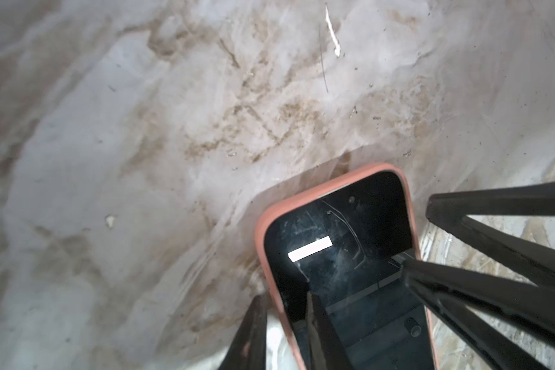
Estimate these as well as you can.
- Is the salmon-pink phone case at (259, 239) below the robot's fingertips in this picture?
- No.
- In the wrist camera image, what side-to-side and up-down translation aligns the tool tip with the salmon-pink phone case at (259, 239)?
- Left 1.0cm and up 3.1cm.
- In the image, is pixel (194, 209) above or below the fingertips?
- Above.
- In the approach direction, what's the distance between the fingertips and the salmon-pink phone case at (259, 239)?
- Around 0.7cm.
